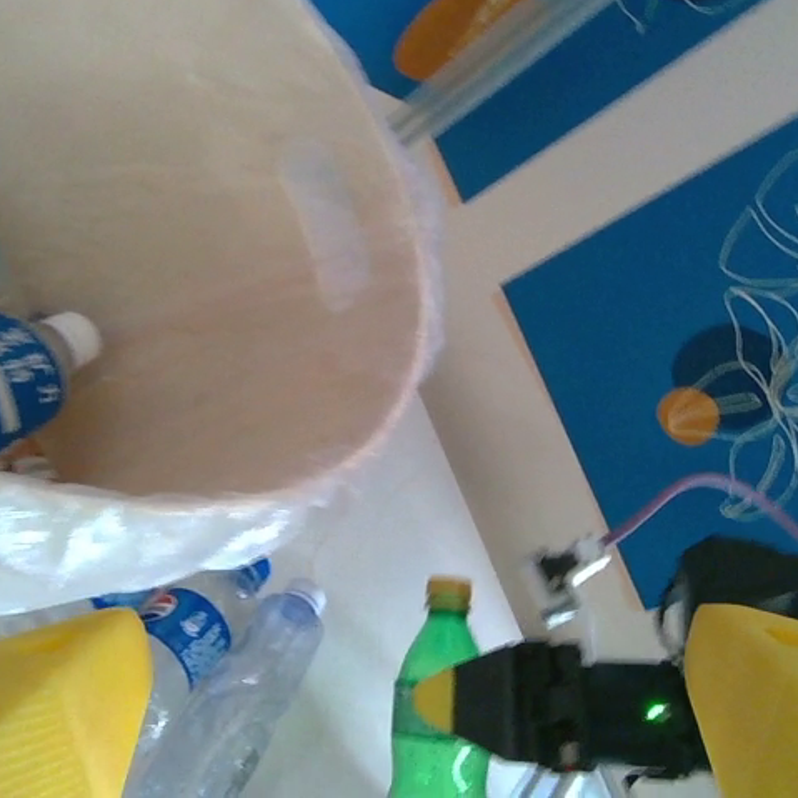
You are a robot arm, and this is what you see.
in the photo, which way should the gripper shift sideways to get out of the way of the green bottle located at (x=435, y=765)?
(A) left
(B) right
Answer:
(A) left
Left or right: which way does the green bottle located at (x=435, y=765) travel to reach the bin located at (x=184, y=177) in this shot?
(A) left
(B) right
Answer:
(A) left
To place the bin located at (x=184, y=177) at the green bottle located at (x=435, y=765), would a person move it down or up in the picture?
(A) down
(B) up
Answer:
(A) down
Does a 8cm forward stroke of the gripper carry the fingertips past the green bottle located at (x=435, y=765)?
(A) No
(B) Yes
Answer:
(A) No
